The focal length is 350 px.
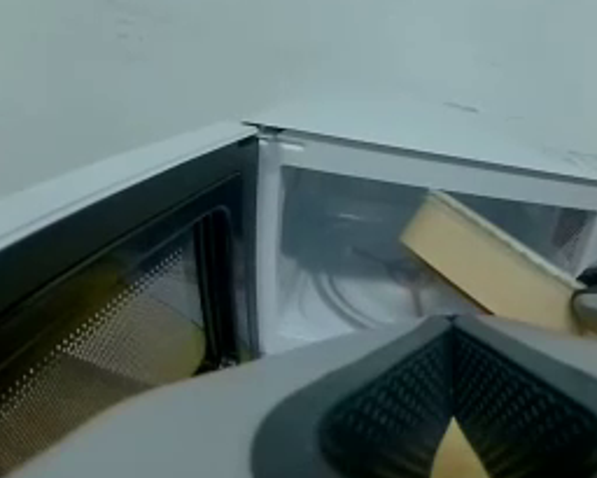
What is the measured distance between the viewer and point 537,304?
7.28 inches

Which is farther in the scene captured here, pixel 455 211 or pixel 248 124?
pixel 248 124

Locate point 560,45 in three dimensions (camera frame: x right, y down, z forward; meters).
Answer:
(0.452, -0.340, 0.440)

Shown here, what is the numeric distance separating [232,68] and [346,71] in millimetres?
210

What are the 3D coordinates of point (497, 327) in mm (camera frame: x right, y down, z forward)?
(55, 29, 93)

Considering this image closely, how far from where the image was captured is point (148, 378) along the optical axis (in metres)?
0.236

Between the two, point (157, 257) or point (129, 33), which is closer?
point (157, 257)

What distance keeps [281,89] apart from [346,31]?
0.156 metres

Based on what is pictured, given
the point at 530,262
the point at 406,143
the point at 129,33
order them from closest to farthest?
the point at 530,262 → the point at 406,143 → the point at 129,33

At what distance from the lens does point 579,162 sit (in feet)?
0.817

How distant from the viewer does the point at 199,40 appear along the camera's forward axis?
608 millimetres

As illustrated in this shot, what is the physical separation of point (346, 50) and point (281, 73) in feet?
0.409

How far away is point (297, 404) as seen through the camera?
7.8 centimetres

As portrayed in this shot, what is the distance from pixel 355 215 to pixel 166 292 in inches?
14.75

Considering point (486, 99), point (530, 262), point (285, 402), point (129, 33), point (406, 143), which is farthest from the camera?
point (129, 33)

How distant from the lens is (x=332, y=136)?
25.5 centimetres

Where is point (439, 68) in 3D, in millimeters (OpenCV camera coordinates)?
(230, -293, 525)

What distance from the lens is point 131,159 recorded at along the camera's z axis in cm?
18.2

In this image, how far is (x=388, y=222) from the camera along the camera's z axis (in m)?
0.539

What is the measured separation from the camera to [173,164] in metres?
0.186

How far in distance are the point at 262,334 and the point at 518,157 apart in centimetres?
29.4

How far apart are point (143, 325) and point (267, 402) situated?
0.164 metres

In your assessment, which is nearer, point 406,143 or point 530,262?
point 530,262
